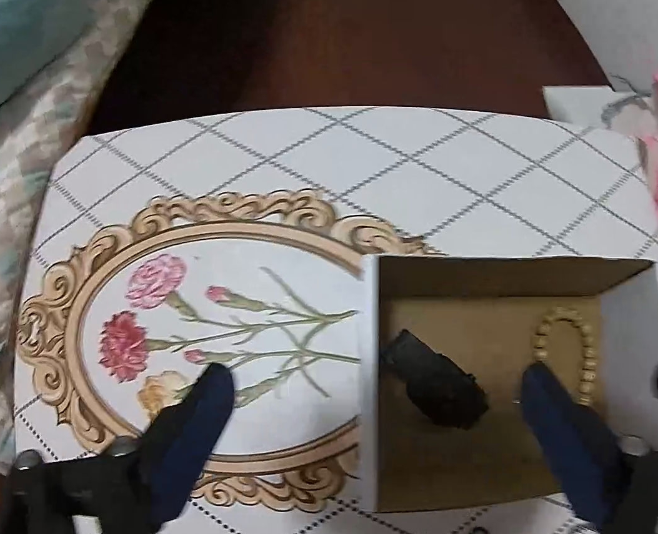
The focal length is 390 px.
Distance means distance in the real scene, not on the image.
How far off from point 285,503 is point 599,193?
333 mm

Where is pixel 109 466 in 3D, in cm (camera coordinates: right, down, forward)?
(-5.0, 4.4, 6.6)

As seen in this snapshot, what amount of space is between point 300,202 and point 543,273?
0.166 m

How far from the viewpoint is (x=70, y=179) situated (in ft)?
0.939

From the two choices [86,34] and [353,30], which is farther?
[353,30]

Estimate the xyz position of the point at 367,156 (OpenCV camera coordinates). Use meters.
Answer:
(0.028, -0.082, 0.276)

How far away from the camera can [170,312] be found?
0.804 ft

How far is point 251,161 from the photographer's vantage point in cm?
27.9

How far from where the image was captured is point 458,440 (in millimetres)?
209

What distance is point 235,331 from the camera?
0.785 feet

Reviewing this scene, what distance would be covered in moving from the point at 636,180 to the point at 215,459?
409mm

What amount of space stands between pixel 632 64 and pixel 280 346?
106.4 cm

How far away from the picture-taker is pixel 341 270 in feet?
0.818

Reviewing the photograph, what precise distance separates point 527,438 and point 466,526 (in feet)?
0.229

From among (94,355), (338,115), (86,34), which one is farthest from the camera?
(86,34)

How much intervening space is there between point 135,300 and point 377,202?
18.6 centimetres

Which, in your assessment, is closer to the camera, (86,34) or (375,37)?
(86,34)

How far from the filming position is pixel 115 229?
267 mm

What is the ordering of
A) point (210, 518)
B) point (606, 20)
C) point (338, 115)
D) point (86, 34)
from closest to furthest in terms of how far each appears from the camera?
point (210, 518)
point (338, 115)
point (86, 34)
point (606, 20)

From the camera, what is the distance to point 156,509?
0.064 m

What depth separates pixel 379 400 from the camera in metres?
0.219

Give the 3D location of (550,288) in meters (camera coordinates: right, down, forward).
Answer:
(0.140, 0.015, 0.214)

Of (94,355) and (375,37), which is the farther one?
(375,37)
